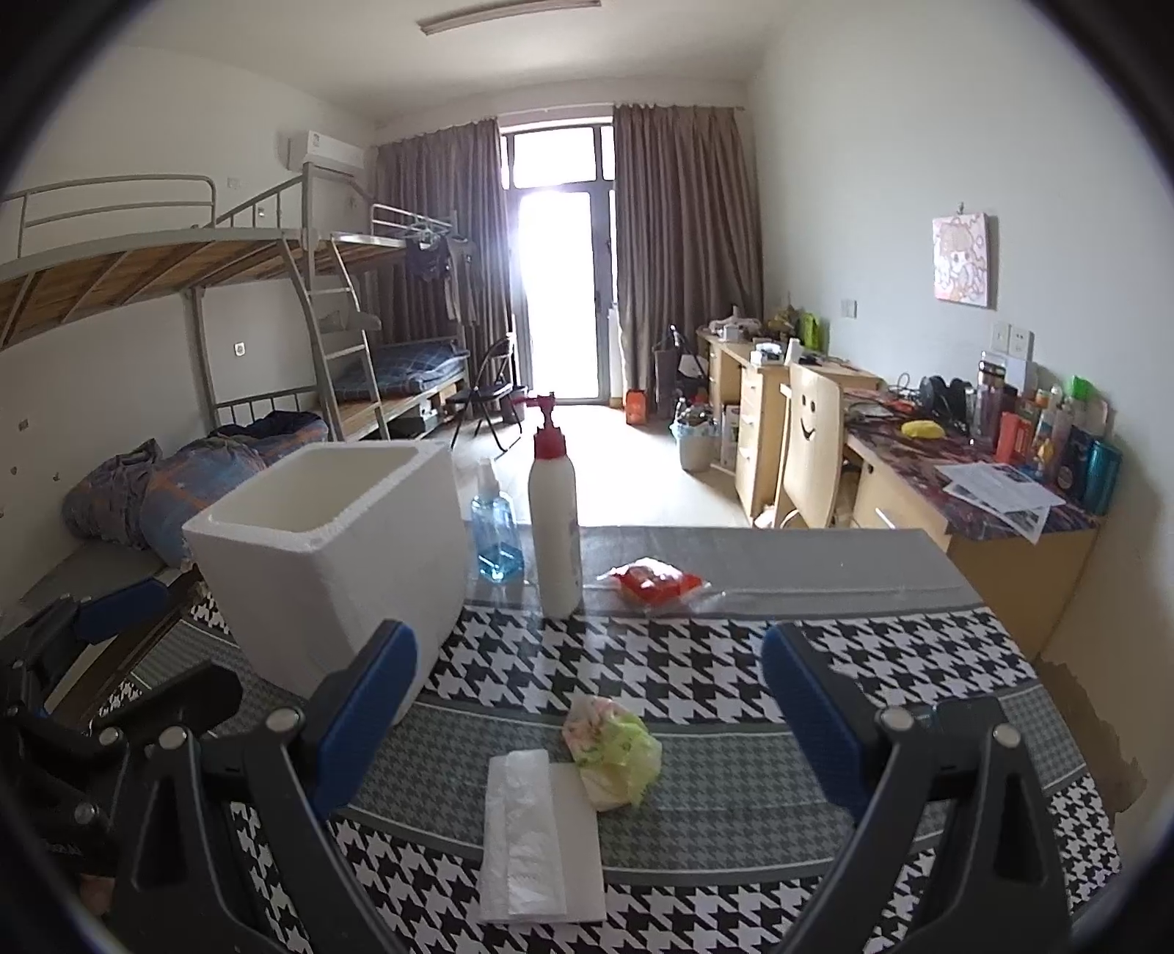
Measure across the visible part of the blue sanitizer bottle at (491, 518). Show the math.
Physical size ~ 12.2 cm
Opposite edges: (480, 462), (504, 581)
Apparent size = sqrt((504 - 480)**2 + (581 - 462)**2) = 121 px
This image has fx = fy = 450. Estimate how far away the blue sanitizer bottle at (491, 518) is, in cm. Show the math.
Distance from the camera = focal length * physical size / apparent size = 450 * 12.2 / 121 = 45.4 cm
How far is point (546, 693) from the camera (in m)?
0.314
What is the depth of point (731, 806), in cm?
21.6
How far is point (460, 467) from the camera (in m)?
2.728
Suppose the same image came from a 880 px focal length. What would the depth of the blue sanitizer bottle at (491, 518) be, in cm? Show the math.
Distance from the camera = focal length * physical size / apparent size = 880 * 12.2 / 121 = 88.7 cm
